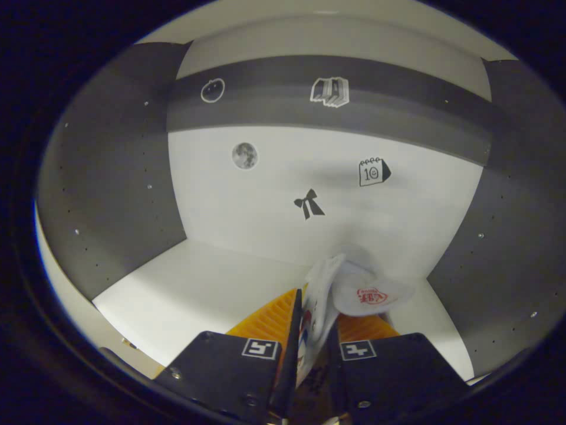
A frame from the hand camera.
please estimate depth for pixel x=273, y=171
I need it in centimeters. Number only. 24.9
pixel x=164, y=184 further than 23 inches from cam No
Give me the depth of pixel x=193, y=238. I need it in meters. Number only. 0.372
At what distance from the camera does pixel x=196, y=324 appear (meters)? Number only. 0.171
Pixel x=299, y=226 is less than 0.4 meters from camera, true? Yes
